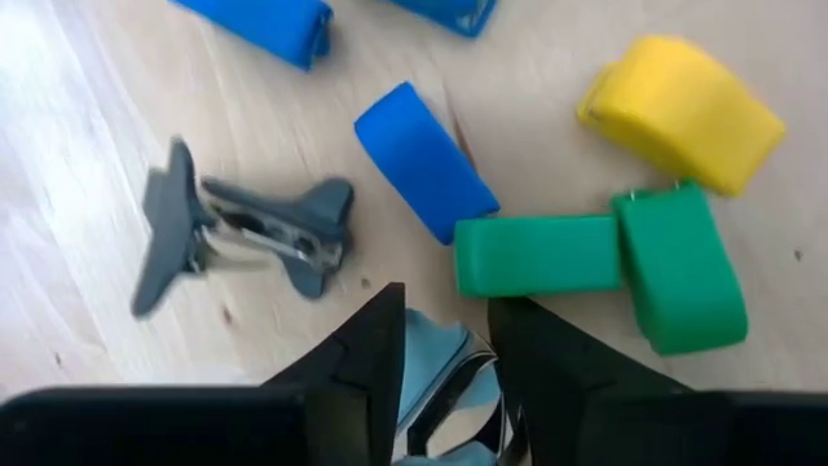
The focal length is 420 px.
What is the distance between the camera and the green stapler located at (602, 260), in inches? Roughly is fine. About 4 inches
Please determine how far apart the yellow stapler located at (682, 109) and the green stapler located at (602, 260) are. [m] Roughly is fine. About 0.03 meters
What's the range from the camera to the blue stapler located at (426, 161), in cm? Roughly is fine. About 10 centimeters
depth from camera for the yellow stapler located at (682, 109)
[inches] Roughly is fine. About 3 inches
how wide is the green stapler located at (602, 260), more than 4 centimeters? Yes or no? No
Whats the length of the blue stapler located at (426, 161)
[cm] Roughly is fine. About 3 centimeters
